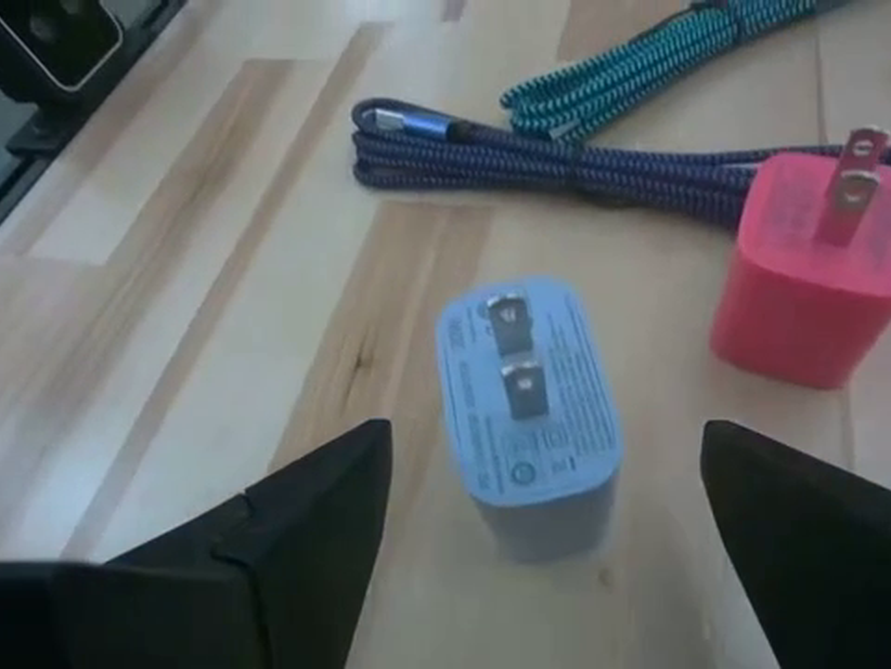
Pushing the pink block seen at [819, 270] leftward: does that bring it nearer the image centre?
yes
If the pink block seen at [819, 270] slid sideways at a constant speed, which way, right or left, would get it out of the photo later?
left
